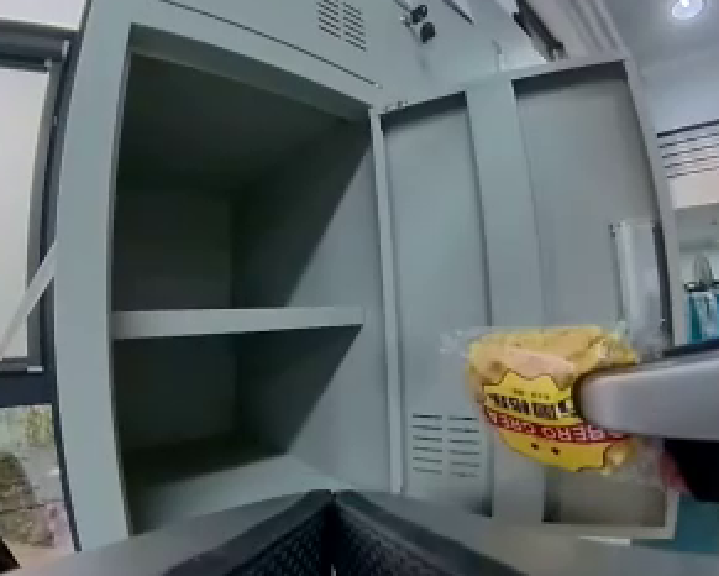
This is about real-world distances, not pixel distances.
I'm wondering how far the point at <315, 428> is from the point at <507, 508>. 0.262 m
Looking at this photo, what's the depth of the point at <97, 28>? 0.194 m
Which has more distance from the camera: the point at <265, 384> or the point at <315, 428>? the point at <265, 384>
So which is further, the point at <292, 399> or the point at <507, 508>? the point at <292, 399>
